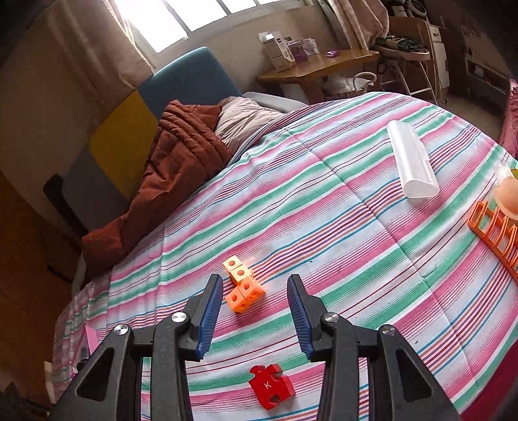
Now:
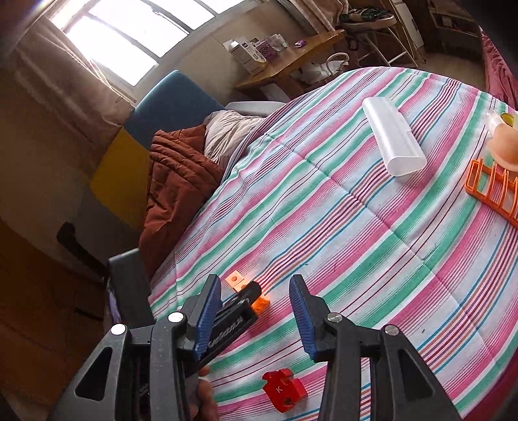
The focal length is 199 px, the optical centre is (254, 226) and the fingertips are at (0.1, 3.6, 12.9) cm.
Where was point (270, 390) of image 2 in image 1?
[256, 385]
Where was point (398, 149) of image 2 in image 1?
[416, 173]
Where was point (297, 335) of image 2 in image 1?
[292, 331]
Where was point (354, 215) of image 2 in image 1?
[364, 224]
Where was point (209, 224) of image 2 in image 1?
[209, 203]
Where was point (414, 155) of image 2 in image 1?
[429, 182]
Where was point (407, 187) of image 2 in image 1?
[417, 209]
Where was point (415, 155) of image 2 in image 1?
[431, 183]
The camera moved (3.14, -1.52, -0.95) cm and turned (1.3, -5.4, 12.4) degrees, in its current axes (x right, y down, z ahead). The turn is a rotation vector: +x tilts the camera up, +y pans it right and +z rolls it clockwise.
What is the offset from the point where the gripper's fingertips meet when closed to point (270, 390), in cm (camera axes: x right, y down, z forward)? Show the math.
Match in image 1: (256, 385)
Lens distortion: too large to triangulate
Estimated depth: about 14.4 cm
Right of the camera: about 1.5 cm
Down from the camera: about 16.0 cm
From the fingertips = (right, down, depth) - fingertips = (1.5, 16.0, 14.4) - (0.1, 3.6, 12.9) = (1.4, 12.4, 1.5) cm
Would the fingertips close on that exact spot? no
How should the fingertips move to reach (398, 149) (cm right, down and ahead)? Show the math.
Match in image 1: (416, 173)
Lens distortion: too large to triangulate
Estimated depth: about 16.4 cm
Right of the camera: about 15.8 cm
Down from the camera: about -8.4 cm
From the fingertips = (right, down, depth) - fingertips = (15.8, -8.4, 16.4) - (0.1, 3.6, 12.9) = (15.7, -12.0, 3.5) cm
Would the fingertips close on that exact spot? no
